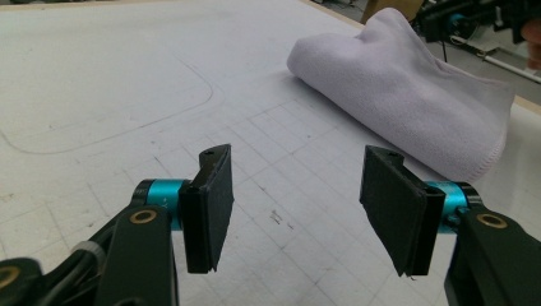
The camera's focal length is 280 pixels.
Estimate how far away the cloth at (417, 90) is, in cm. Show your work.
True size ≈ 17.0 cm
Edges: (334, 33), (502, 149)
Apparent size = √((502 - 334)² + (149 - 33)²) = 204 px
Depth = focal length × true size / apparent size = 280 × 17.0 / 204 = 23.3 cm
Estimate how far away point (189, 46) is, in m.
0.30
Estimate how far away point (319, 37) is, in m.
0.26
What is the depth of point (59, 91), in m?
0.20
